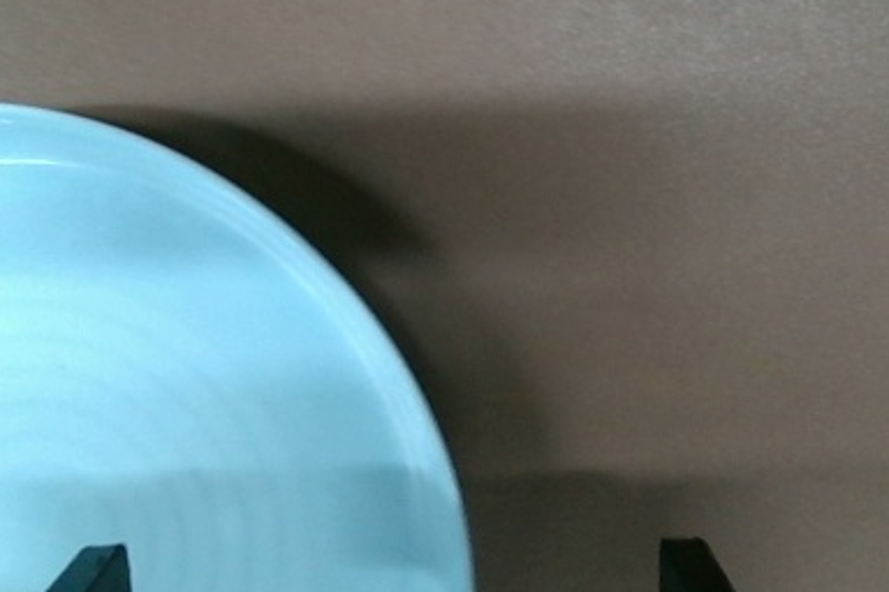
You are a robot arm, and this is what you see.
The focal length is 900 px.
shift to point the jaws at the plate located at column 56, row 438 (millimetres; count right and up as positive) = -72, +14
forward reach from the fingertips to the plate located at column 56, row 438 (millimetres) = 26
